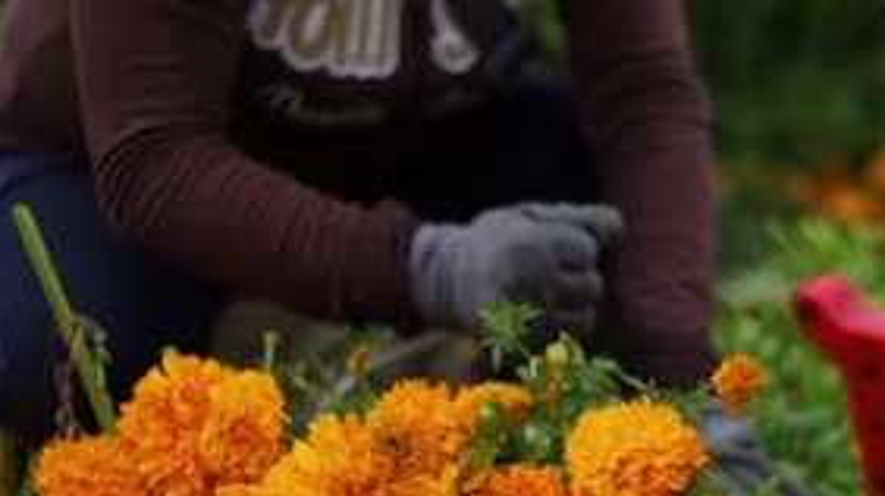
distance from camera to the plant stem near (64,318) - 1.38 metres
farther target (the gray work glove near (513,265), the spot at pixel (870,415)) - the gray work glove near (513,265)
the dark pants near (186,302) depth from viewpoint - 1.55 metres
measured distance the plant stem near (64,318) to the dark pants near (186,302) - 0.18 metres
